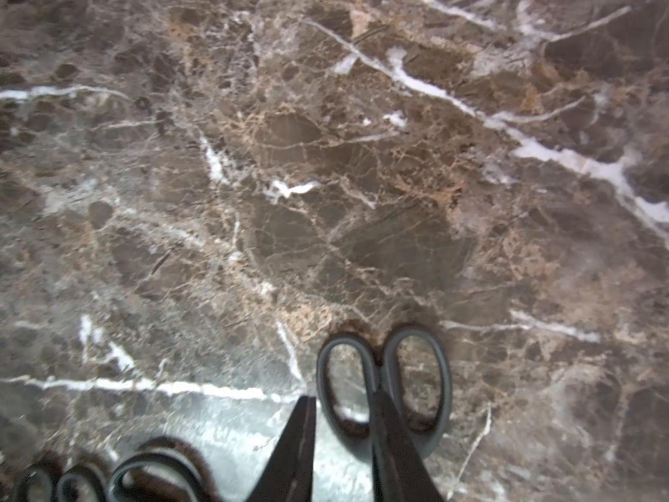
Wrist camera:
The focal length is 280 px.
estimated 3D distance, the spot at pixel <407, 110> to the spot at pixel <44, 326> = 25.4 cm
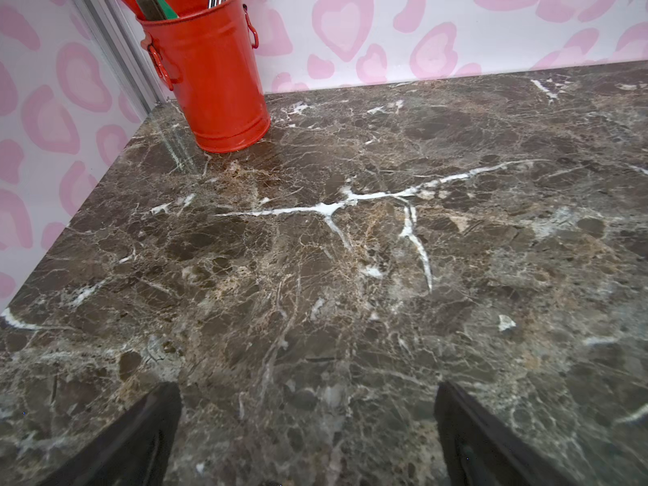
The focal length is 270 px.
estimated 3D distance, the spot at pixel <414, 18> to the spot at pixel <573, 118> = 19.7 cm
